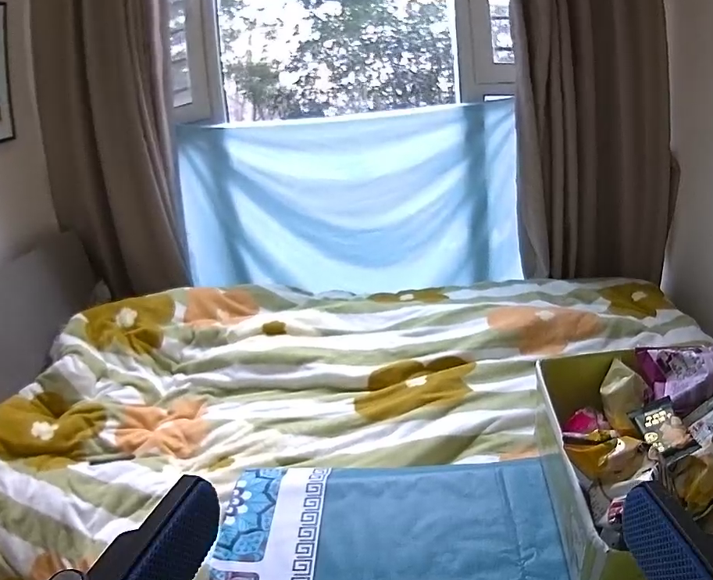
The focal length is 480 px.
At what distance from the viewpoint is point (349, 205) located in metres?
1.671

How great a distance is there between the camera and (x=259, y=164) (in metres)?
1.646

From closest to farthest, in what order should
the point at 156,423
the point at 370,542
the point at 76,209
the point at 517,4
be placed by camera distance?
1. the point at 370,542
2. the point at 156,423
3. the point at 517,4
4. the point at 76,209

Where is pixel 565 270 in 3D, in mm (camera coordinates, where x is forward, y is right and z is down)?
(1545, 714, -78)

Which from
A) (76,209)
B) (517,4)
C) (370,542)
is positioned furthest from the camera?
(76,209)

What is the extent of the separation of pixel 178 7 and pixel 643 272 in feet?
6.660

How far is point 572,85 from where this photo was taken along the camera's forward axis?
1354 millimetres

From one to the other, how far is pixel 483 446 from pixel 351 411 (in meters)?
0.317

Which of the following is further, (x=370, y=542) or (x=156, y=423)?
(x=156, y=423)

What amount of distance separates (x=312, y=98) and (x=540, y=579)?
1.665 meters

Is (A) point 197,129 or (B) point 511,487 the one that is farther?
(A) point 197,129

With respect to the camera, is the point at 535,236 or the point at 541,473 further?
the point at 535,236

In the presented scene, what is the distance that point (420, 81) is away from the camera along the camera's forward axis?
5.387ft

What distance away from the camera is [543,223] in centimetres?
148.0

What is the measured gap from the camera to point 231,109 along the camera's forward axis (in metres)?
1.701

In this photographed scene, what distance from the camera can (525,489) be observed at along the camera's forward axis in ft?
1.770

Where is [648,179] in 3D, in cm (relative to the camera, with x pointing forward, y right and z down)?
(142.2, 99.8, -41.8)

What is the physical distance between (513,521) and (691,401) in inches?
10.01

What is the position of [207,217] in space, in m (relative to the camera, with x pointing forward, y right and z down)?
(1.714, -0.556, -0.275)

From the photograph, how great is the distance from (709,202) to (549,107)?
595 mm

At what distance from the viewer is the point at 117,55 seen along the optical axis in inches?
54.98

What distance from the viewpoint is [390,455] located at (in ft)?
2.895

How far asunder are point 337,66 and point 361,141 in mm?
327
